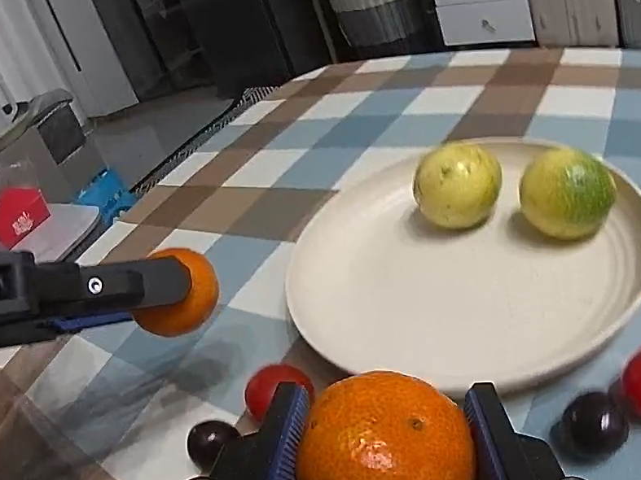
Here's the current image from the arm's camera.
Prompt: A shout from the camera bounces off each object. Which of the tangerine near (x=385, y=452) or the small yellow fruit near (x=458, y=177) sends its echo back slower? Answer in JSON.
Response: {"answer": "the small yellow fruit"}

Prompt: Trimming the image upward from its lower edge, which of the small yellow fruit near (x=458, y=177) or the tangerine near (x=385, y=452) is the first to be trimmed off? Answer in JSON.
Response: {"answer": "the tangerine"}

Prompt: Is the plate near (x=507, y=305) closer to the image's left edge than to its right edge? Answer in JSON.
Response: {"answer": "no"}

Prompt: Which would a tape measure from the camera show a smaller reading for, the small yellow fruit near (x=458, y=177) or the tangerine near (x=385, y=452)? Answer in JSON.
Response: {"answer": "the tangerine"}

